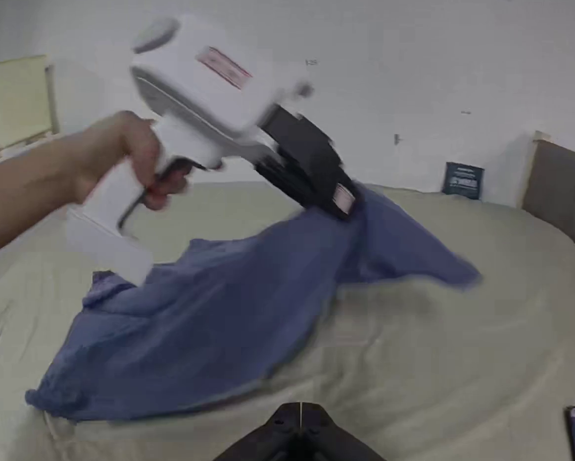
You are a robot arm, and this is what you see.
- the point at (x=248, y=116) depth estimate: 227 mm
- the point at (x=359, y=147) farther than the point at (x=74, y=258) by: 471 mm
- distant one of the point at (x=387, y=159), the point at (x=116, y=442): the point at (x=387, y=159)
